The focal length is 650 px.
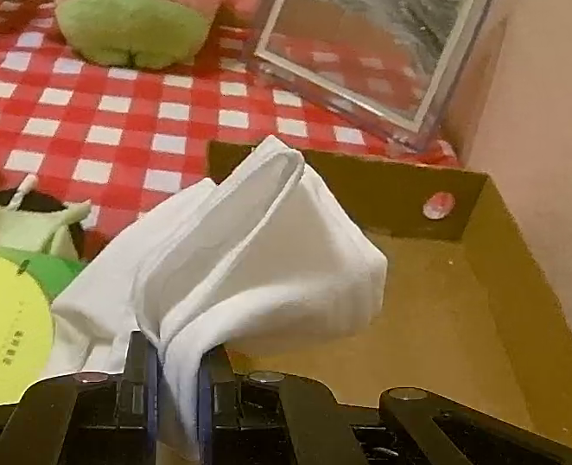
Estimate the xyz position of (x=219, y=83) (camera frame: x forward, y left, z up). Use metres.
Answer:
(0.630, 0.065, 0.148)

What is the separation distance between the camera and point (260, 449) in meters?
0.096

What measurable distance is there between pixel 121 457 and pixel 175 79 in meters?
0.566

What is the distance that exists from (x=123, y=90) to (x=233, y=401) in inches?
20.89

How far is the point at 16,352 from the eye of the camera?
0.238m

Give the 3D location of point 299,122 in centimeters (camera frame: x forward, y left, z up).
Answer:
(60.4, -1.4, 10.3)

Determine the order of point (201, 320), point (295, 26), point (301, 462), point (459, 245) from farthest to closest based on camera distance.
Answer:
point (295, 26), point (459, 245), point (201, 320), point (301, 462)

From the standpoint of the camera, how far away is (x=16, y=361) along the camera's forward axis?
234mm

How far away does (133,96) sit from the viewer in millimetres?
578

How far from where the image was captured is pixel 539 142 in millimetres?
481

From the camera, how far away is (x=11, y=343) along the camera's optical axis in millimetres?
240

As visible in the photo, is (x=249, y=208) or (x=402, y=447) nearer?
(x=402, y=447)

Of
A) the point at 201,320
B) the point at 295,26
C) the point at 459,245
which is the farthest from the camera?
the point at 295,26

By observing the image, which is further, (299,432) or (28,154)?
(28,154)

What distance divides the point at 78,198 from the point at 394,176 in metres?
0.230

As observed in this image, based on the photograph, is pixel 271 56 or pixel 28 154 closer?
pixel 28 154

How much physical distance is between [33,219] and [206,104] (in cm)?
25.7

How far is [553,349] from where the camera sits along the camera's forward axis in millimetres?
366

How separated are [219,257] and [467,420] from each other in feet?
0.206

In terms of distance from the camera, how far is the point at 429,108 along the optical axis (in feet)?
1.891

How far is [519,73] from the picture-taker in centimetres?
52.7

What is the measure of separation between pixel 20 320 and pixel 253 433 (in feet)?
0.610

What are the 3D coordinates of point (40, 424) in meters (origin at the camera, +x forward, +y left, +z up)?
(0.081, 0.033, -0.027)
